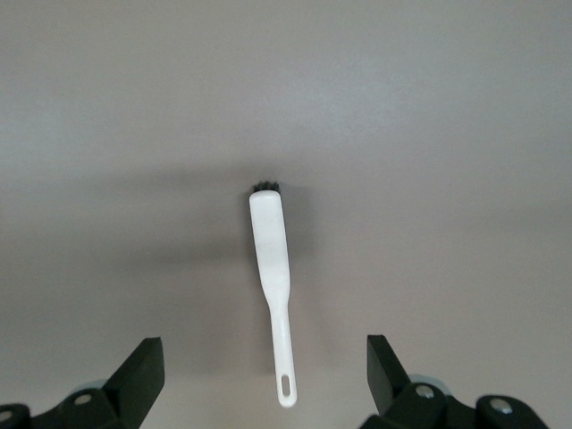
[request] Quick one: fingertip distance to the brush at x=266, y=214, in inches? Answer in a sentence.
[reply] The separation between the fingertips and the brush at x=266, y=214 measures 10.5 inches.
